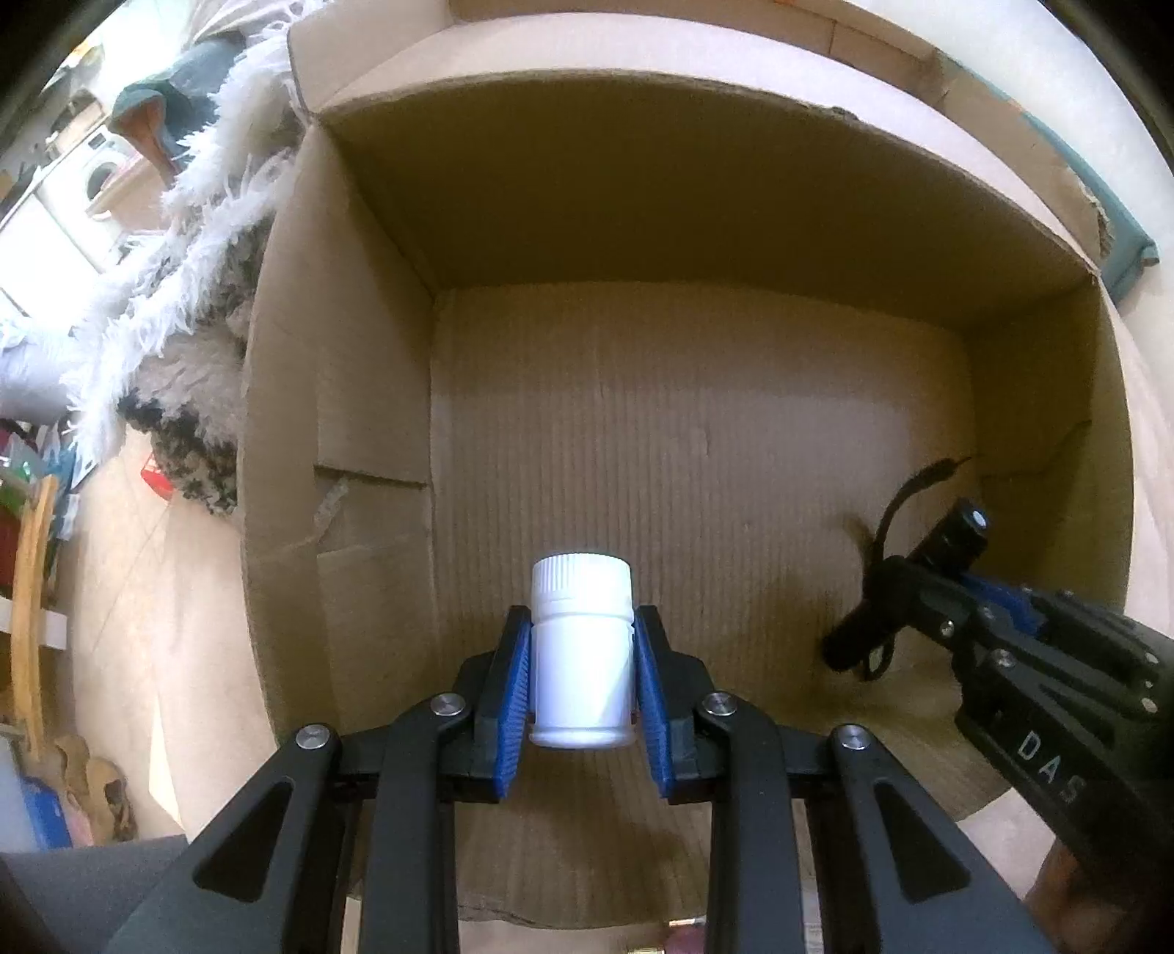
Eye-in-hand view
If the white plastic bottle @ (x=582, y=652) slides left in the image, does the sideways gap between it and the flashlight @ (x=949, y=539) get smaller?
No

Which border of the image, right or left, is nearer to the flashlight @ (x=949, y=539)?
Right

